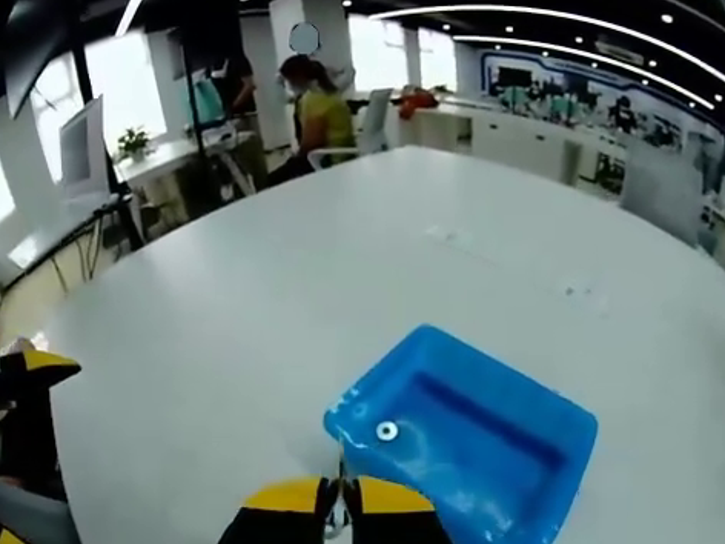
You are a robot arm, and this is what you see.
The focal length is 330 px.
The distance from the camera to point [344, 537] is 163 mm.
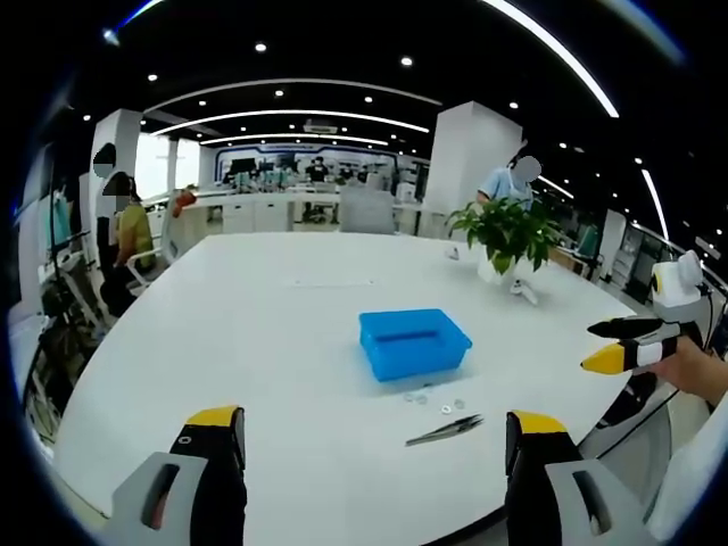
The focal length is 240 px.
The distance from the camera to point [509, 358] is 425 mm.
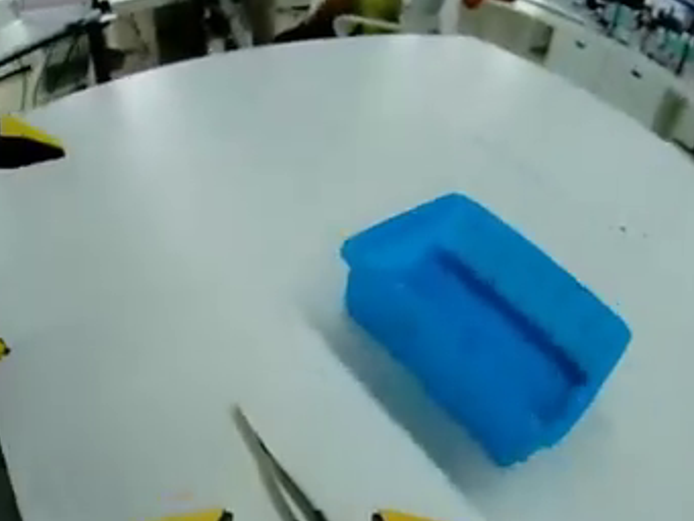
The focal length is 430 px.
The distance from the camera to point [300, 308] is 285 mm.
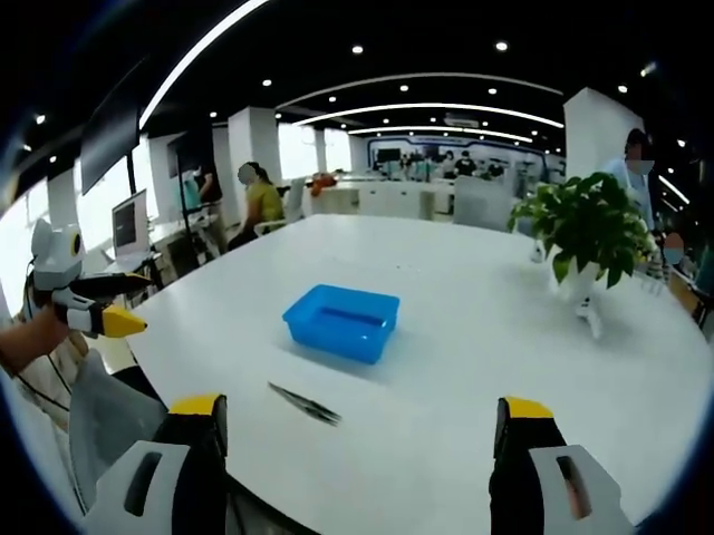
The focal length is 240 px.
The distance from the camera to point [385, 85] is 3050 mm.
